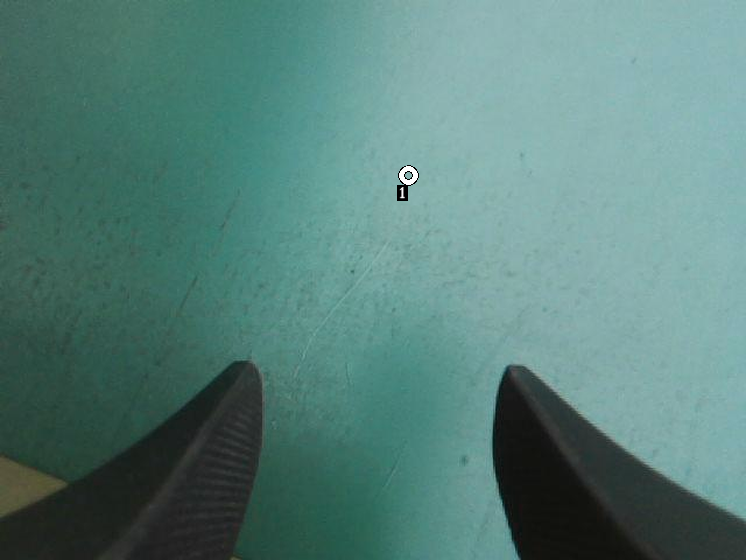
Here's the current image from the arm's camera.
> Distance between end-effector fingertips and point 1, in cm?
22
